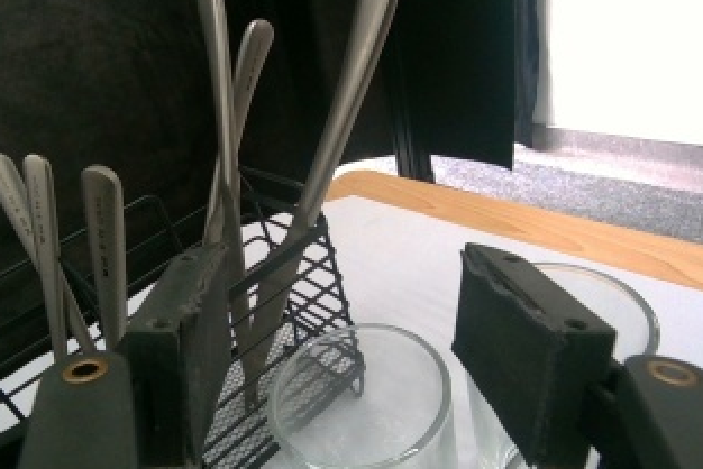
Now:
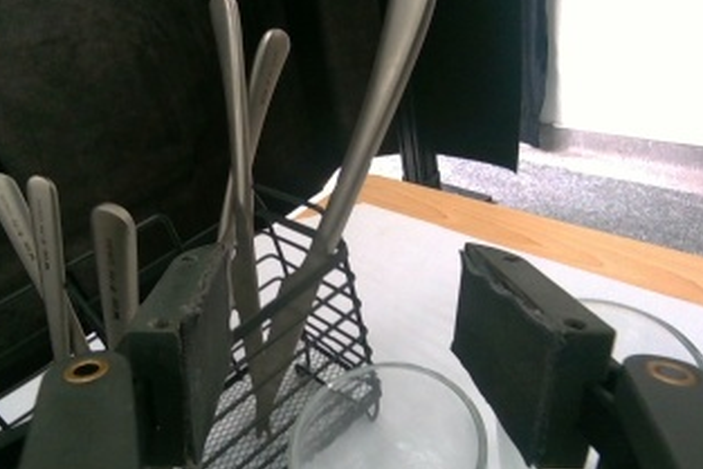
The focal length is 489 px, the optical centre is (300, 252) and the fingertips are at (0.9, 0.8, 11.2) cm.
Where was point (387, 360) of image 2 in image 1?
[370, 335]
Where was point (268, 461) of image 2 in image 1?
[256, 426]
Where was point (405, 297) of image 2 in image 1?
[391, 281]
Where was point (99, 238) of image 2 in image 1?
[89, 198]
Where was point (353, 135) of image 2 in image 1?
[330, 113]
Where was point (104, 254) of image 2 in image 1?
[93, 213]
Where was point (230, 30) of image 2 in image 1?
[215, 19]
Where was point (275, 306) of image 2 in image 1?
[257, 275]
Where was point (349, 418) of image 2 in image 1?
[333, 391]
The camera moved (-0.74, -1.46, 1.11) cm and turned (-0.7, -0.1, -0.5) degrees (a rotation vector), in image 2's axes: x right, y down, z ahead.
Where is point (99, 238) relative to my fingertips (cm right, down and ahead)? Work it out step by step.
Same point in image 1: (89, 198)
Lens distortion: small
With the camera's turn undone = (89, 198) rotated by (0.7, 0.1, 0.5) degrees = (90, 190)
Disparity in y = 190 - 238 = -48 px
Pixels from centre = 190 - 252 = -62 px
Depth = (focal length · move down - pixels from centre · move ahead) / disparity = (489 · (-1.46) - (-62) · 1.11) / (-48) = (-713.94 - (-68.82)) / (-48) = -645.12 / (-48) = 13.4 cm
Right of the camera = (x - centre x) · depth / focal length = (99 - 300) · 13.4 / 489 = -5.5 cm
Down from the camera = (y - centre y) · depth / focal length = (238 - 252) · 13.4 / 489 = -0.4 cm
Offset = (right, down, depth) - fingertips = (-5.5, -0.4, 13.4) - (0.9, 0.8, 11.2) = (-6.4, -1.2, 2.2) cm
Between the fingers? no
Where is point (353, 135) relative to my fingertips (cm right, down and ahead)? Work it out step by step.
Same point in image 1: (330, 113)
Lens distortion: small
With the camera's turn undone = (330, 113) rotated by (0.7, 0.1, 0.5) degrees = (332, 107)
Disparity in y = 107 - 135 = -28 px
Pixels from centre = 107 - 252 = -145 px
Depth = (focal length · move down - pixels from centre · move ahead) / disparity = (489 · (-1.46) - (-145) · 1.11) / (-28) = (-713.94 - (-160.95)) / (-28) = -552.99 / (-28) = 19.7 cm
Right of the camera = (x - centre x) · depth / focal length = (353 - 300) · 19.7 / 489 = 2.1 cm
Down from the camera = (y - centre y) · depth / focal length = (135 - 252) · 19.7 / 489 = -4.7 cm
Offset = (right, down, depth) - fingertips = (2.1, -4.7, 19.7) - (0.9, 0.8, 11.2) = (1.2, -5.5, 8.5) cm
Between the fingers? no
